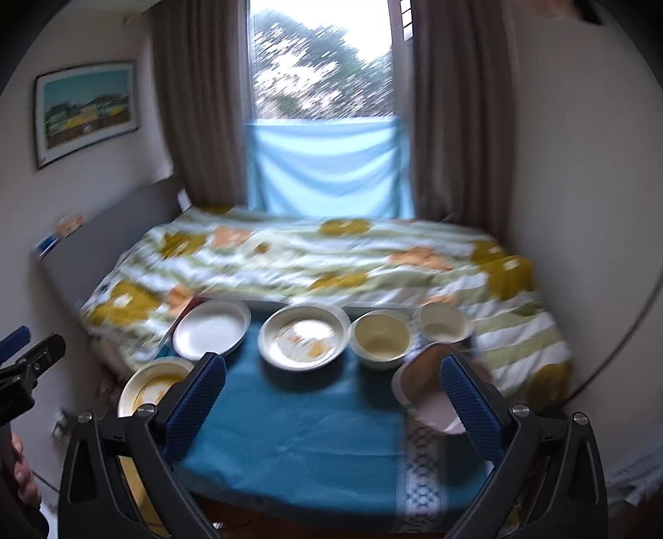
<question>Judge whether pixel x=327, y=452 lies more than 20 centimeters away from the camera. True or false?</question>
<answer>true</answer>
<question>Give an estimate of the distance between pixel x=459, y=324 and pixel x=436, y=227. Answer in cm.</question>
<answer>96.4 centimeters</answer>
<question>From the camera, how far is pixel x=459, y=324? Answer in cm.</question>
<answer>46.3 centimeters</answer>
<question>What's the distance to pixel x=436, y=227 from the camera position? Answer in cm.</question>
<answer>128.8 centimeters</answer>
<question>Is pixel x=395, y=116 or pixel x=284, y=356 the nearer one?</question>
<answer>pixel x=284, y=356</answer>
